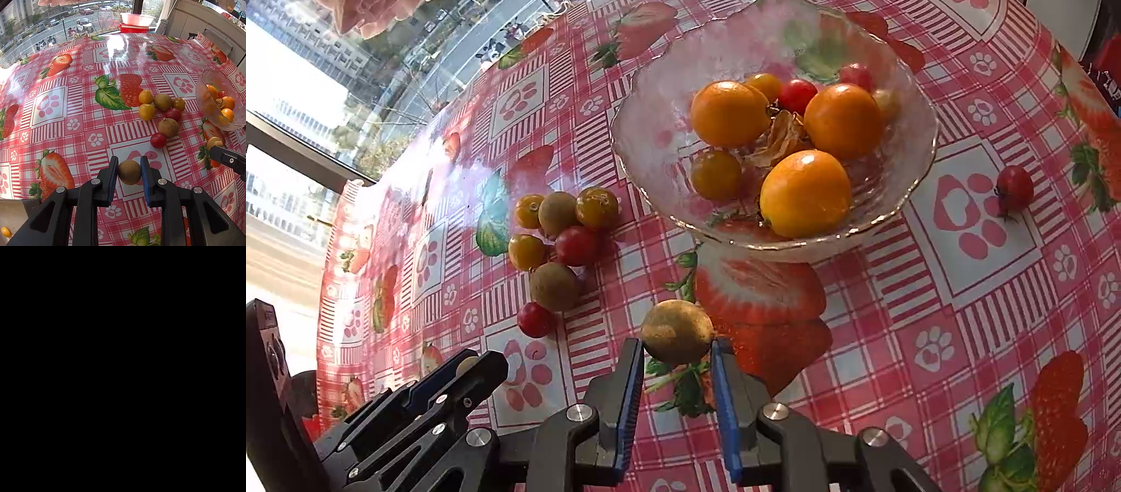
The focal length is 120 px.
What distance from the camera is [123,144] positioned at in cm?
14.6

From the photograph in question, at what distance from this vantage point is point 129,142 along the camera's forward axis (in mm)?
147

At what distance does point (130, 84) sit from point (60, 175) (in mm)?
175

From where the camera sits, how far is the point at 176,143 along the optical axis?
0.149 metres

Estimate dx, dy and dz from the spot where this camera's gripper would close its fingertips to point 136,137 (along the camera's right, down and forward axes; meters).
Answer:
(0.011, -0.023, 0.022)

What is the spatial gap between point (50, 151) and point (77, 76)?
14.2cm

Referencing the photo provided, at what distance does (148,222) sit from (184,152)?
4.18 inches

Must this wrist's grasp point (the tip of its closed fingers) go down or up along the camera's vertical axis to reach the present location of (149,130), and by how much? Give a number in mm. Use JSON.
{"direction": "up", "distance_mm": 31}

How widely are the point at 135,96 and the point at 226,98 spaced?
0.185m

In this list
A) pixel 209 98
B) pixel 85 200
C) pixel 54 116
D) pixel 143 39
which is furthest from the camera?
pixel 143 39

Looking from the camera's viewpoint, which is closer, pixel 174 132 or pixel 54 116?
pixel 174 132

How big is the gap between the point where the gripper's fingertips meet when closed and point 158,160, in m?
0.040

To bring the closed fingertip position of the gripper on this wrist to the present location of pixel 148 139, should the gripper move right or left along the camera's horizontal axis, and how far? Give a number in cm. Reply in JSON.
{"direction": "right", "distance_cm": 2.7}

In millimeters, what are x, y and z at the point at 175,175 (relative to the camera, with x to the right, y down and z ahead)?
(67, 67, 129)

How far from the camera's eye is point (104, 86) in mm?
187

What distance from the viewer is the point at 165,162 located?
13.7 cm

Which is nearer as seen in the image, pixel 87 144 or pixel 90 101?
pixel 87 144

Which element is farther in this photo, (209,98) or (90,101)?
(90,101)

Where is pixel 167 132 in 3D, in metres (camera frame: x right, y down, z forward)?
(0.055, 0.012, 0.136)

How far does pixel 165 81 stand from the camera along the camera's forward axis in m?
0.201

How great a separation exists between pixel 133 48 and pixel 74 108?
8.15 inches

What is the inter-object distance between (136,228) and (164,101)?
17.2 centimetres

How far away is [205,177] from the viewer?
0.409 feet

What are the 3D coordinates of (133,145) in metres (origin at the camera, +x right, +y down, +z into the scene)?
(0.012, 0.029, 0.145)

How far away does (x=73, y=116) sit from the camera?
0.160 m

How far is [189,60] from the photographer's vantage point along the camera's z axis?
0.254 m

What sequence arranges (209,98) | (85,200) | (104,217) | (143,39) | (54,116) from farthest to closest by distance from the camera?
(143,39) > (54,116) > (209,98) > (104,217) > (85,200)
